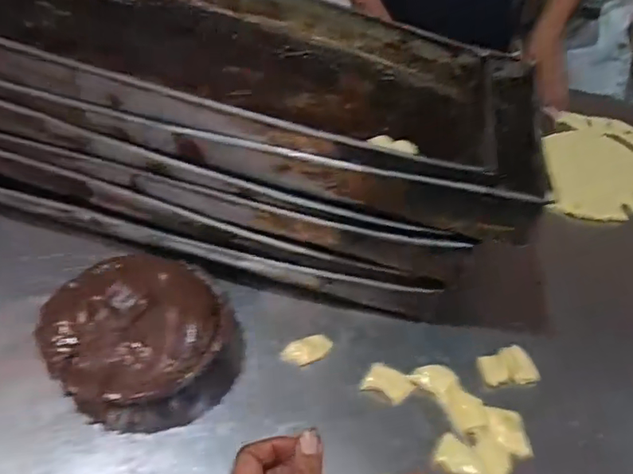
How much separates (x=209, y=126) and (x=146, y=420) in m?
0.302

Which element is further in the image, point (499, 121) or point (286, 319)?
point (499, 121)

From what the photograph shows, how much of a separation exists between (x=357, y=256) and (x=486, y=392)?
21.4 cm

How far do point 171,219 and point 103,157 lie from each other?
0.338 ft

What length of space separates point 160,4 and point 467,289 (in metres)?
0.575

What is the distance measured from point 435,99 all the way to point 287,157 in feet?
0.965

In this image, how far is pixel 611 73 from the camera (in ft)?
6.244

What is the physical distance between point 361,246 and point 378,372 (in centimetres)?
14.2

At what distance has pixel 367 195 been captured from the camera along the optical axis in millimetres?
535

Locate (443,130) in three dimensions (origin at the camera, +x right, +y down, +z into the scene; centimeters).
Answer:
(17.3, -14.5, 71.4)

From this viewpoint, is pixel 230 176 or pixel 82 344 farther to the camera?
pixel 230 176

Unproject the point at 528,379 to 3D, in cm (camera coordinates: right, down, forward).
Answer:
(23.8, 16.1, 58.5)

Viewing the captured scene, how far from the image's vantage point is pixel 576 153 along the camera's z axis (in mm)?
921

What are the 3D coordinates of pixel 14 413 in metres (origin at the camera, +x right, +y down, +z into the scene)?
(-0.295, 0.173, 0.528)

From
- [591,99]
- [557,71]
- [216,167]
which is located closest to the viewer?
[216,167]

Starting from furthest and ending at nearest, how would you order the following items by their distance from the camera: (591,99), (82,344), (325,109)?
(591,99) → (325,109) → (82,344)

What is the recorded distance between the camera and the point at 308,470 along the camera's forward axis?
34.3 centimetres

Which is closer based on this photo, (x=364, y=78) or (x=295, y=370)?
(x=295, y=370)

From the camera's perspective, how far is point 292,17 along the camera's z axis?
79.0 centimetres

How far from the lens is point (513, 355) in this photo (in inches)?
24.02

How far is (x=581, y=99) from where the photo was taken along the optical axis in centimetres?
132.0

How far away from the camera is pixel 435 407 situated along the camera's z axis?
0.558 metres

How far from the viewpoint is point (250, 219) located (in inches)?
23.70
